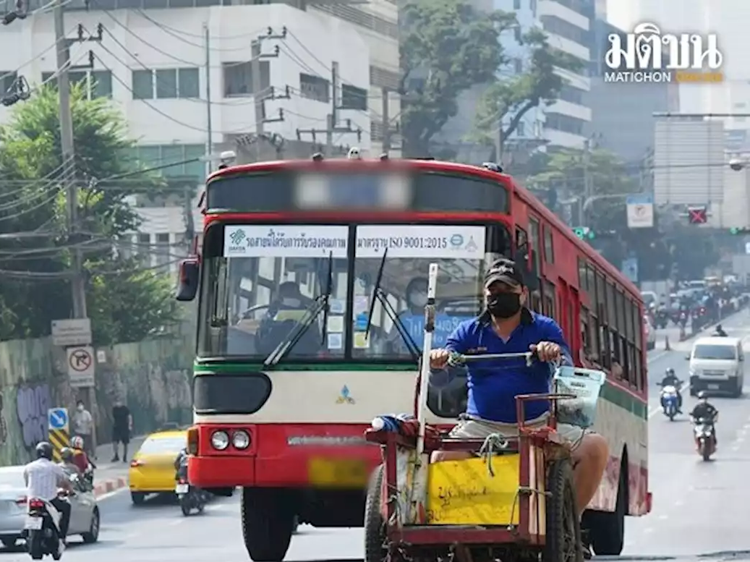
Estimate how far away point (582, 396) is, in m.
10.703
